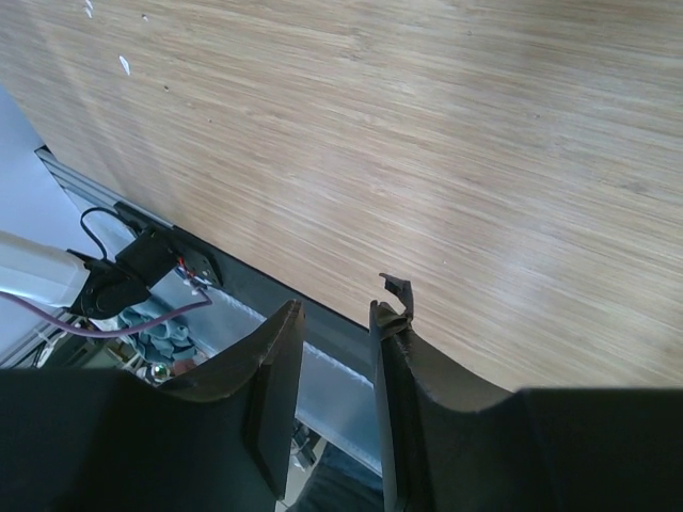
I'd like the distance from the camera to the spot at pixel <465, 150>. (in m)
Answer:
0.210 m
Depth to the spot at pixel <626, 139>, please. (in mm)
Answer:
163 mm
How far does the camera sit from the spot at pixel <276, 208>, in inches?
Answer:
14.1 in
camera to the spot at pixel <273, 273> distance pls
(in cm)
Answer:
45.8 cm
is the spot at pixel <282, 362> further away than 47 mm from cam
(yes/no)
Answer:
yes
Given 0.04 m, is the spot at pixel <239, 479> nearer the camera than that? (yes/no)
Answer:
no
